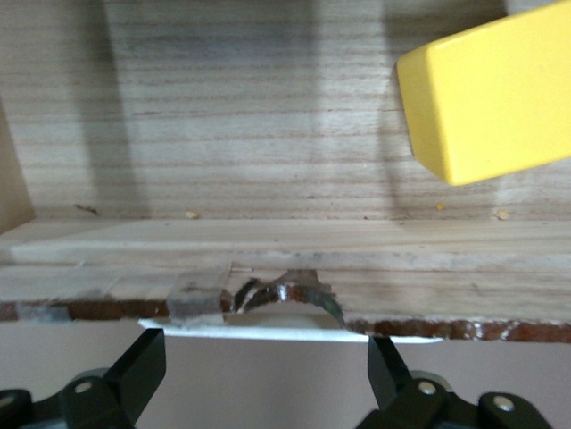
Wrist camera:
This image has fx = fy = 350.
Seen from the camera, of the surface at (456, 59) and the surface at (350, 260) the further one is the surface at (350, 260).
Depth comparison of the surface at (478, 95) and the surface at (144, 239): the farther is the surface at (144, 239).
The camera's distance to the surface at (455, 213) comes out to 17cm.
Seen from the camera, the surface at (111, 374) lies at a depth of 11cm.
The real-world distance between the surface at (456, 59) and the surface at (350, 260) is approximately 8cm.
